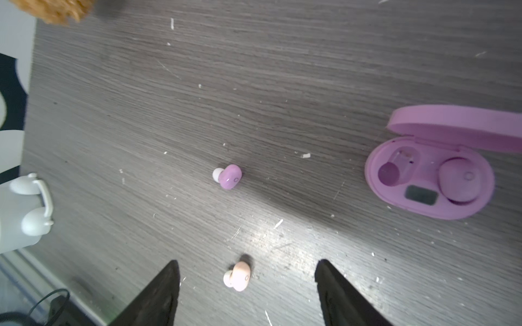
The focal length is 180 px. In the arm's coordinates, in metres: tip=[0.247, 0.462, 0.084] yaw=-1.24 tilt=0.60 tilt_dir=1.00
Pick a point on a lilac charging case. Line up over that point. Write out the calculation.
Lilac charging case: at (443, 131)
Spot straight below the gripper: (277, 227)
Offset right in the image ≈ 0.090 m
Offset up in the image ≈ 0.066 m
Image right, in the arm's axes = (cos(yaw), sin(yaw)) = (cos(-1.24), sin(-1.24)) = (0.325, -0.946)
Image up, in the arm's axes = (-sin(yaw), cos(yaw)) = (0.946, 0.325)
Move = offset right × image right + offset up × image up = 0.090 × (0.325, -0.946) + 0.066 × (0.946, 0.325) = (0.092, -0.064) m
Target = tip + move = (0.247, 0.462) + (0.092, -0.064) = (0.339, 0.398) m
Length of the move = √(0.092² + (-0.064)²) = 0.112 m
Lined up already (within 0.02 m)? 0.112 ≥ 0.02, so no
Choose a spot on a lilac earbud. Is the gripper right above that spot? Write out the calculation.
Lilac earbud: at (227, 177)
Spot straight below the gripper: (277, 227)
Offset right in the image ≈ -0.039 m
Offset up in the image ≈ 0.040 m
Image right, in the arm's axes = (cos(yaw), sin(yaw)) = (cos(-1.24), sin(-1.24)) = (0.325, -0.946)
Image up, in the arm's axes = (-sin(yaw), cos(yaw)) = (0.946, 0.325)
Move = offset right × image right + offset up × image up = -0.039 × (0.325, -0.946) + 0.040 × (0.946, 0.325) = (0.025, 0.050) m
Target = tip + move = (0.247, 0.462) + (0.025, 0.050) = (0.272, 0.512) m
Length of the move = √(0.025² + 0.050²) = 0.056 m
Lined up (within 0.02 m)? 0.056 ≥ 0.02, so no
